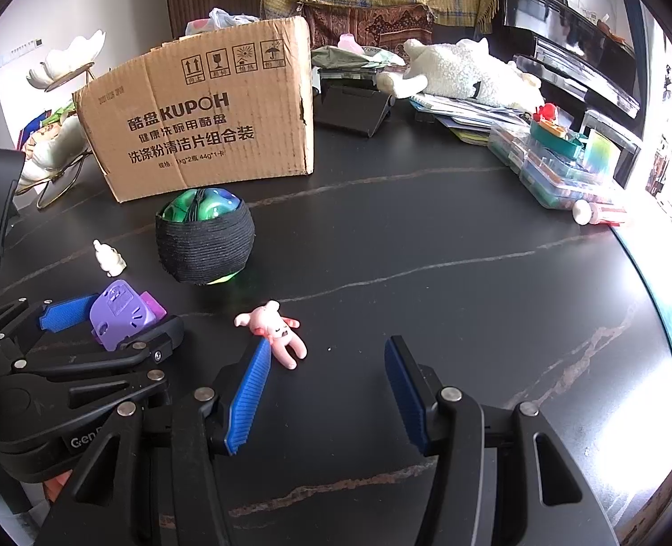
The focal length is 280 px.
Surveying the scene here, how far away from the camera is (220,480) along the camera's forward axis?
97mm

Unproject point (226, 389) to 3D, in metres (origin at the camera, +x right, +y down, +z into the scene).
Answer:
(-0.036, 0.038, 0.079)

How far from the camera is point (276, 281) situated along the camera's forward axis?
0.173 meters

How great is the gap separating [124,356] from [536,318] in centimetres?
23.5

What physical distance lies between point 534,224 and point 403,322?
174mm

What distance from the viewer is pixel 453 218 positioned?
8.26 inches

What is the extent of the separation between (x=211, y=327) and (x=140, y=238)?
5.29 inches

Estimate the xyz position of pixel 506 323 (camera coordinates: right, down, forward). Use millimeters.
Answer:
(109, 33, 149)

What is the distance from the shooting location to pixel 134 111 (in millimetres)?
163

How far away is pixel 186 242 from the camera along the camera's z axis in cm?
12.8

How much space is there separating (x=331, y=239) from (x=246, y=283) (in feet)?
0.220

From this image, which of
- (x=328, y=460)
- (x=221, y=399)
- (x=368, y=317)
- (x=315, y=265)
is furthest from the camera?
(x=315, y=265)

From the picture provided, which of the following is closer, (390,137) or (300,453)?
(300,453)

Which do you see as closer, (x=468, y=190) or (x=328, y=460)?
(x=328, y=460)

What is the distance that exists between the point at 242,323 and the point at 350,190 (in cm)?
15.1

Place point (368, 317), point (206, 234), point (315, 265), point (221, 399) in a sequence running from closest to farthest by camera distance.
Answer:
point (221, 399)
point (206, 234)
point (368, 317)
point (315, 265)

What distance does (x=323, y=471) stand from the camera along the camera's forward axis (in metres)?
0.104

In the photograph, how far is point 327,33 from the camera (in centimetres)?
102.3

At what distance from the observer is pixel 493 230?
201 mm

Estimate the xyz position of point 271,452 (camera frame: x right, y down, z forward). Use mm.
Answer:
(-30, 86, 109)

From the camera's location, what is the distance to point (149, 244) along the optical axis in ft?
0.651

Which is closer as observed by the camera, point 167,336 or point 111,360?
point 111,360

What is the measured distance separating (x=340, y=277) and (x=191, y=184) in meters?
0.188
